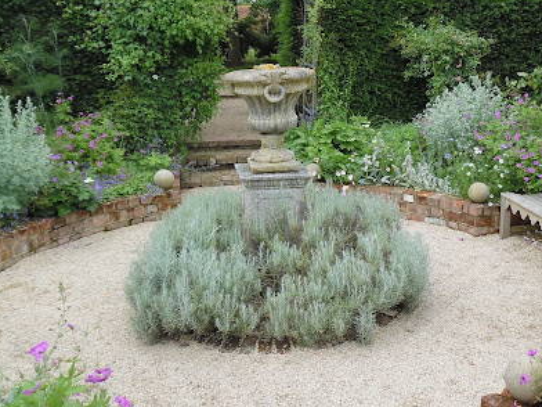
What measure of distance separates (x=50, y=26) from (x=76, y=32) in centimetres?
31

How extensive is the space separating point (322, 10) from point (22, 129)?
4.60 metres

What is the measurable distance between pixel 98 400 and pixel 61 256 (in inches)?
121

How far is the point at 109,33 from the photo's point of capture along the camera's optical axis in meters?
7.19

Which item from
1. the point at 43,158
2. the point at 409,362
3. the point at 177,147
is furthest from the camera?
the point at 177,147

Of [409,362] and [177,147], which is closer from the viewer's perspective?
[409,362]

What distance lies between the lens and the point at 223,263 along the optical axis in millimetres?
3680

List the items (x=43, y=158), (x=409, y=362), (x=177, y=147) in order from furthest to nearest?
(x=177, y=147) > (x=43, y=158) > (x=409, y=362)

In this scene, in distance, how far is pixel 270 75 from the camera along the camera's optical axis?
4.64 m

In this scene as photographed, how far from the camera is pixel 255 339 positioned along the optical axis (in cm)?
354

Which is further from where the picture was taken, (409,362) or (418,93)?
(418,93)

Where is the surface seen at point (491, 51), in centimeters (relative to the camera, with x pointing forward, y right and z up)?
(859, 330, 226)

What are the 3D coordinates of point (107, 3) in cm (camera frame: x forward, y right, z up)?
(712, -193, 237)

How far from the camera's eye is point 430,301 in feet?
13.2

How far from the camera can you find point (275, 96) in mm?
4729

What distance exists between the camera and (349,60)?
8.26m

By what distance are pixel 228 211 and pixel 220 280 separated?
117cm

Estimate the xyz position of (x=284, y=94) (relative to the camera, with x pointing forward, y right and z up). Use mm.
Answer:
(4745, 107, 868)

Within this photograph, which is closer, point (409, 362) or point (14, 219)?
point (409, 362)

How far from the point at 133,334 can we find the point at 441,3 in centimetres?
680

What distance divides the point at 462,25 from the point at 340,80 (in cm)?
206

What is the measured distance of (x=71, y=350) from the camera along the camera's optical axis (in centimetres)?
355

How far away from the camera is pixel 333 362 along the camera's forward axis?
3296 mm
